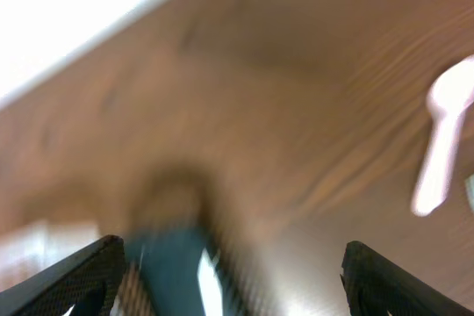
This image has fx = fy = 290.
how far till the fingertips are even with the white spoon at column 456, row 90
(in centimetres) 24.5
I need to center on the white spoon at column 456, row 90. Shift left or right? right
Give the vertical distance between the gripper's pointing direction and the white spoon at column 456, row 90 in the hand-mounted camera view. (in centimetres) 0.8 up
